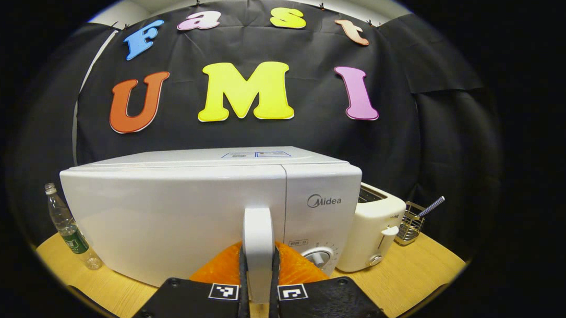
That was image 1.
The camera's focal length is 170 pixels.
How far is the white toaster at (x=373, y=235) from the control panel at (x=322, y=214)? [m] 0.143
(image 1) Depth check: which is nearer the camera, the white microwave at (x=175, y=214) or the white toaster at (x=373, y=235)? white microwave
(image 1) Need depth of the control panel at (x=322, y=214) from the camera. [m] 0.127
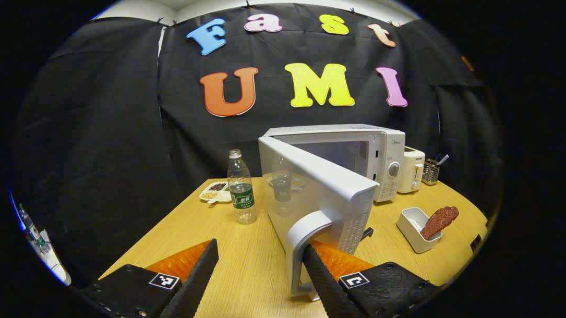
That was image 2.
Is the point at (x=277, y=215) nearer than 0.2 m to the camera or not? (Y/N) N.
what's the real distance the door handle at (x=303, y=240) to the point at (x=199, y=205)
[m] 0.490
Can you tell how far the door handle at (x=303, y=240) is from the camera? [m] 0.118
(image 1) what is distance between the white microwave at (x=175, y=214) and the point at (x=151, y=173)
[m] 0.042
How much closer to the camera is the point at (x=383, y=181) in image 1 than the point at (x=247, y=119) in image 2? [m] 0.126
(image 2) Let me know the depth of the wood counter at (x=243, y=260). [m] 0.264
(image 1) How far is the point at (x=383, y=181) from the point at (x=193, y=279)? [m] 0.765
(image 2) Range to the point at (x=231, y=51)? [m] 0.691
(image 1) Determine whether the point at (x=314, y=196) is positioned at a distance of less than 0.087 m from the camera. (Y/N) N.
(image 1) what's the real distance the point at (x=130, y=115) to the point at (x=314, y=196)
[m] 0.710
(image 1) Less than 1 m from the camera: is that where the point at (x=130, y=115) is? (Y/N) Y.
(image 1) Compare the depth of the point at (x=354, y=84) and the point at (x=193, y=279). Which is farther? point at (x=354, y=84)
